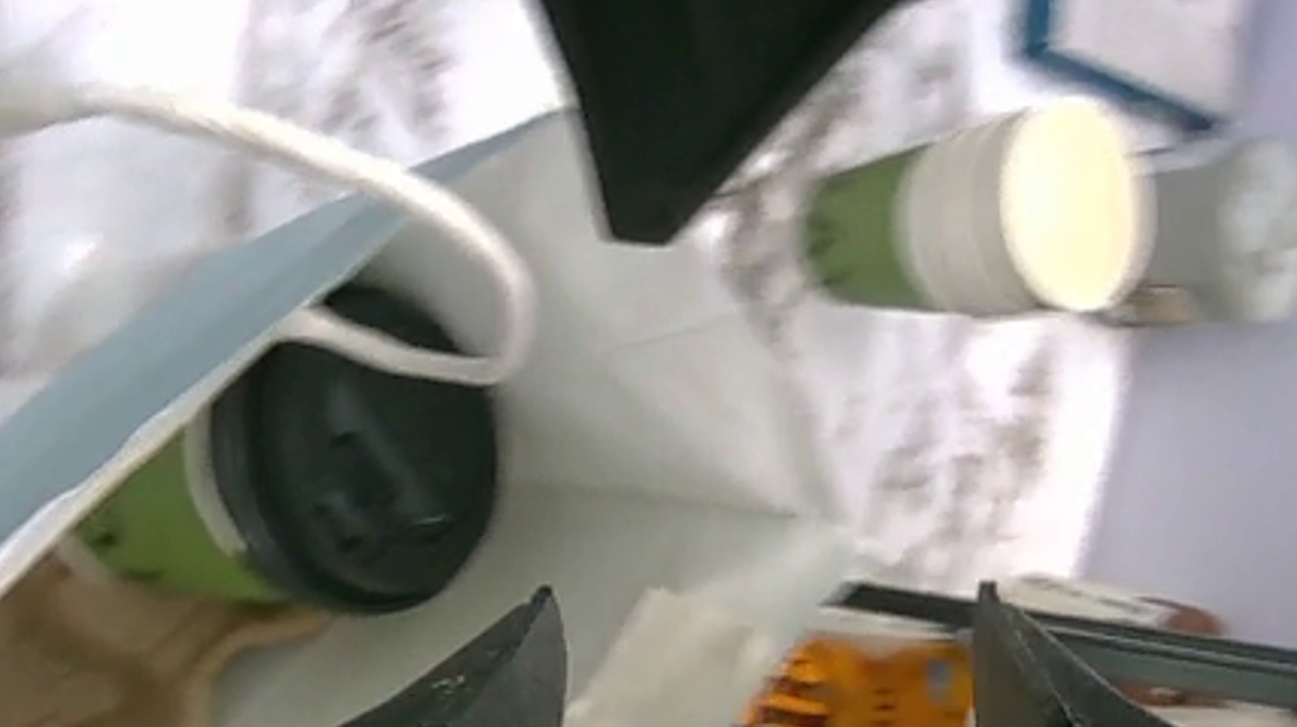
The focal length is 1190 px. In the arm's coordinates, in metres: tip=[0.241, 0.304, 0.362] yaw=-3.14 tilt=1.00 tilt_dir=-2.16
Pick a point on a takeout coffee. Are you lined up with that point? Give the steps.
Takeout coffee: at (343, 471)
Going straight down, the gripper lands at: (296, 510)
Error right in the picture ≈ 0.015 m
Error up in the picture ≈ 0.009 m
Picture right, in the arm's axes = (cos(yaw), sin(yaw)) = (cos(-3.14), sin(-3.14)) = (-1.000, -0.002)
Picture up, in the arm's axes = (-sin(yaw), cos(yaw)) = (0.002, -1.000)
Move = error right * picture right + error up * picture up = 0.015 * (-1.000, -0.002) + 0.009 * (0.002, -1.000) = (-0.015, -0.009) m
Goal = tip + move = (0.241, 0.304) + (-0.015, -0.009) = (0.226, 0.295) m
Distance to move = sqrt((-0.015)^2 + (-0.009)^2) = 0.017 m
Lined up (within 0.02 m)? 0.017 < 0.02, so yes
